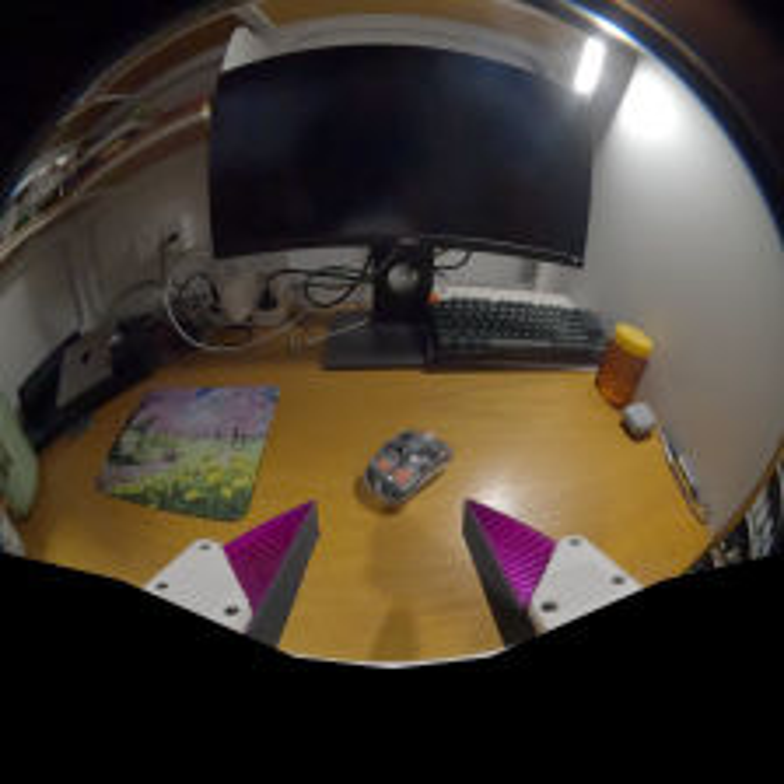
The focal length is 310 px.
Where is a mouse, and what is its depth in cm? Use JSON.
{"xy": [407, 460], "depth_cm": 29.2}
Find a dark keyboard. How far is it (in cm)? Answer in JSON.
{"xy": [467, 334], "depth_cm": 44.4}
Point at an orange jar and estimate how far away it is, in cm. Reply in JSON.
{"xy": [624, 362], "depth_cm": 37.0}
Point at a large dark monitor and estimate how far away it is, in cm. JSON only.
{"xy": [418, 152], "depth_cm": 29.4}
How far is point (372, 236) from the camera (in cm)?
36.0
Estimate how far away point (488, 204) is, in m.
0.339
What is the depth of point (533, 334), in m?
0.461
